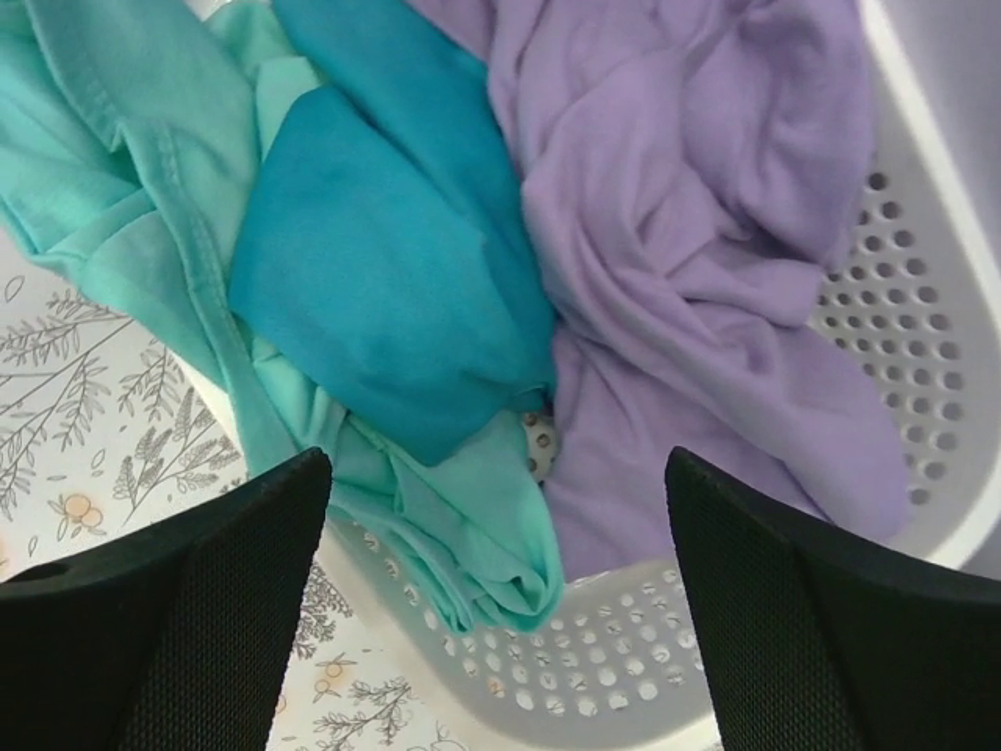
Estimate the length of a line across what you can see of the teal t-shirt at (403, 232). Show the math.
Real size ≈ 8.7 cm
Edges: (241, 232), (524, 232)
Apparent size = 524 − 241 = 283 px
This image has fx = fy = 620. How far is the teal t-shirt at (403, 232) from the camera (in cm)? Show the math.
Depth = focal length × real size / apparent size = 620 × 8.7 / 283 = 19.1 cm
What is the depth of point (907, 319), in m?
0.23
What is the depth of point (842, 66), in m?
0.20
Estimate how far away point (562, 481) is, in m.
0.25
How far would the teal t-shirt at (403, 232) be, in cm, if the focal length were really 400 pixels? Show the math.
Depth = focal length × real size / apparent size = 400 × 8.7 / 283 = 12.3 cm
